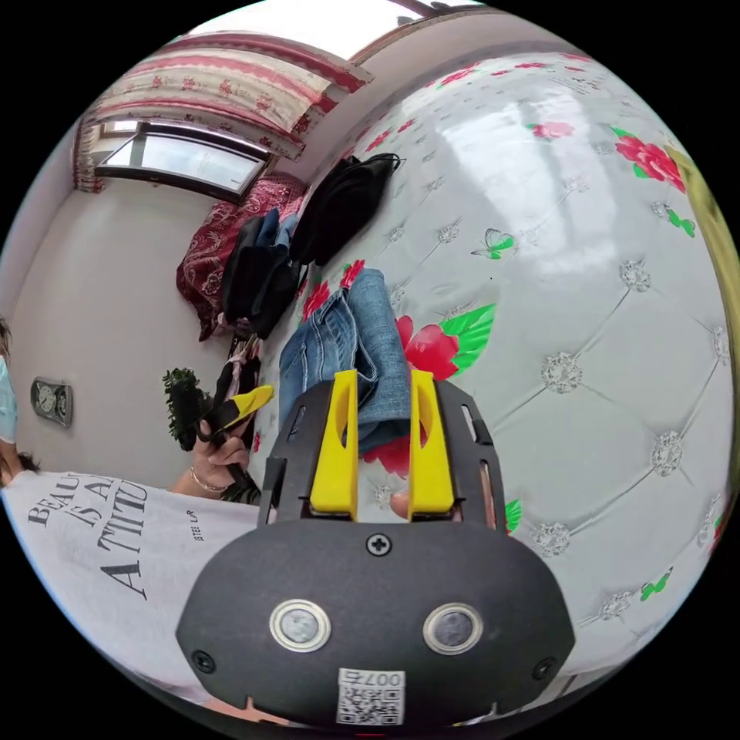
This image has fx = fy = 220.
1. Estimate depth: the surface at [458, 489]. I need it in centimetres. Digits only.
6.1
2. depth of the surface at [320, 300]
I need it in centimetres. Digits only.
49.8
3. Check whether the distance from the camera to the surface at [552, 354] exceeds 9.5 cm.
yep
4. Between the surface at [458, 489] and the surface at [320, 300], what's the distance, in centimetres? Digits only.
51.5
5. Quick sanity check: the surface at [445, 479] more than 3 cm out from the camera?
yep
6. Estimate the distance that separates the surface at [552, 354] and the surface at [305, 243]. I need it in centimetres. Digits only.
55.6
